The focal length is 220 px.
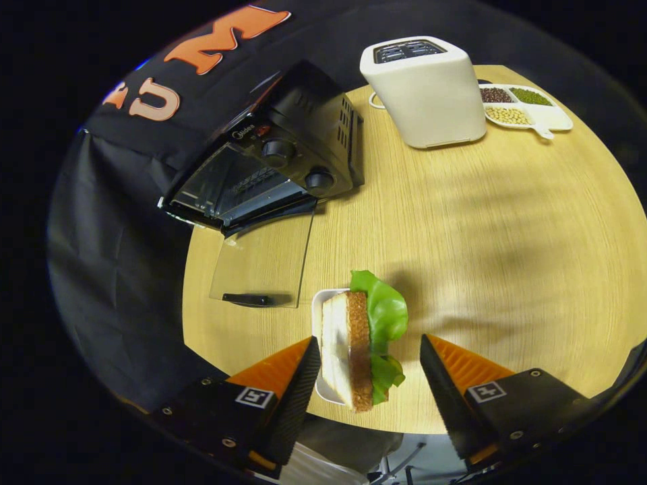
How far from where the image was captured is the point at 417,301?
0.686ft

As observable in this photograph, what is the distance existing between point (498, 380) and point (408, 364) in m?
0.162

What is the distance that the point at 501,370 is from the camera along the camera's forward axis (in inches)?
2.44

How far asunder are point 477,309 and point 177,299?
0.892 meters

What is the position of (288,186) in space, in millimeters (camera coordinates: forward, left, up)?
(321, 54, 95)

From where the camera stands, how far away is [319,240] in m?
0.321

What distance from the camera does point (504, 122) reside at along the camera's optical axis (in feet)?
0.584

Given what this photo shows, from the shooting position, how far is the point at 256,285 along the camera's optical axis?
1.231 ft

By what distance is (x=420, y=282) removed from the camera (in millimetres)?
214

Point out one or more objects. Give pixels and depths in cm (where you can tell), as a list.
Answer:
- round table (499, 223): 17.6 cm
- white divided dish (553, 118)
- white toaster (428, 91): 15.4 cm
- small white plate (317, 316)
- black toaster oven (284, 154): 20.3 cm

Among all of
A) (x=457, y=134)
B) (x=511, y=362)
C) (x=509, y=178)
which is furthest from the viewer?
(x=457, y=134)

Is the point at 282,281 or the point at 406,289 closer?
the point at 406,289

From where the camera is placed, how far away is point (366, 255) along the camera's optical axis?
0.871 ft

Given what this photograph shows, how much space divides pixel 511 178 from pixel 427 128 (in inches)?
4.86

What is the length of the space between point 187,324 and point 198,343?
0.114 metres

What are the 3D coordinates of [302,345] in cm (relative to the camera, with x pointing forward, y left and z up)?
(13.0, 1.6, -7.6)

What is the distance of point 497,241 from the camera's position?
174mm

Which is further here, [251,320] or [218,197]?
[218,197]
